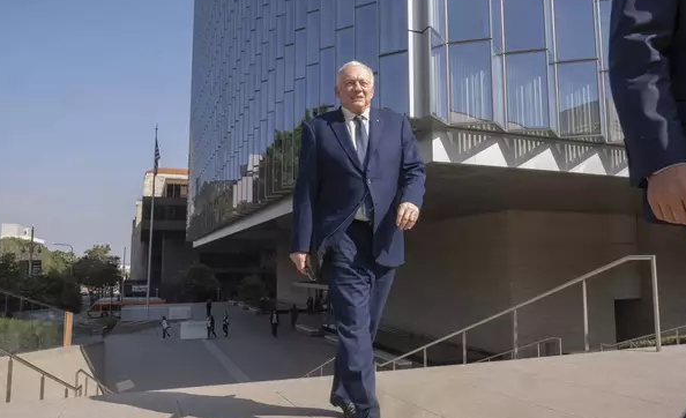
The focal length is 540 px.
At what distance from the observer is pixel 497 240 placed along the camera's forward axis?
19.8 m

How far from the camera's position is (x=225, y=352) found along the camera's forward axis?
24524mm

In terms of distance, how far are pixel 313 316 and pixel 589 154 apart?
89.4ft

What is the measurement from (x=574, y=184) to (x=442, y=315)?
9.42m

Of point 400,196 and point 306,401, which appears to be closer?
point 400,196

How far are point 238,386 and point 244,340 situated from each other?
2559 centimetres

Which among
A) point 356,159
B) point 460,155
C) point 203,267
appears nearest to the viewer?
point 356,159

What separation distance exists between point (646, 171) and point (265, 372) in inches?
777

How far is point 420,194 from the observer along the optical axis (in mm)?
2969

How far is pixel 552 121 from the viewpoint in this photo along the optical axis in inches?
532

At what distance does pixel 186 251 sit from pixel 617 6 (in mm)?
81492

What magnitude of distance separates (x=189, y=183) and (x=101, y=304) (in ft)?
46.4

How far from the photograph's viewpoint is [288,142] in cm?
2138

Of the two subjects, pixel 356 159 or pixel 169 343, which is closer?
pixel 356 159

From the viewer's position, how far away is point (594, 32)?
13707mm

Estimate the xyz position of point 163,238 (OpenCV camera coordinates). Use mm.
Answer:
(-25926, 4250, 78238)

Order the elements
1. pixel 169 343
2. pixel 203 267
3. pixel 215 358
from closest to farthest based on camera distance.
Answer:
pixel 215 358
pixel 169 343
pixel 203 267

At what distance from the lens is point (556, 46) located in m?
13.8

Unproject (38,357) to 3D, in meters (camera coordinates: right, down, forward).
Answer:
(-6.74, 3.29, 12.02)

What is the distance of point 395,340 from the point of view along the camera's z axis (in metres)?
26.1

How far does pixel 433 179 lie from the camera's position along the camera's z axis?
15.2 m

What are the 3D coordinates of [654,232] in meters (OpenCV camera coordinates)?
(12.65, 0.96, 21.93)
